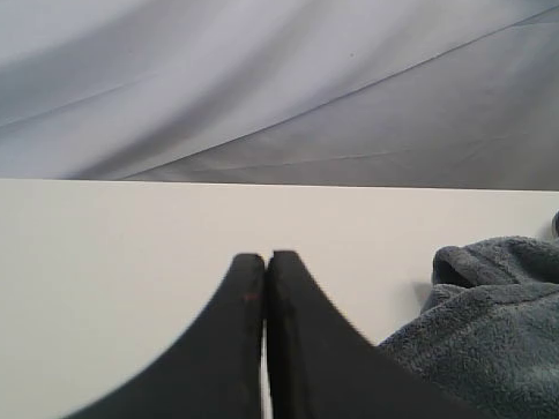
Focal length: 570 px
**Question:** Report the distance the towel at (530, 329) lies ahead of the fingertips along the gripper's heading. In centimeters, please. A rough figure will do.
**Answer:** 9 centimeters

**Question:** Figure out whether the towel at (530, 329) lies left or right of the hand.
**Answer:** right

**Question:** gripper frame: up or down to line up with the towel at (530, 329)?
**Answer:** down

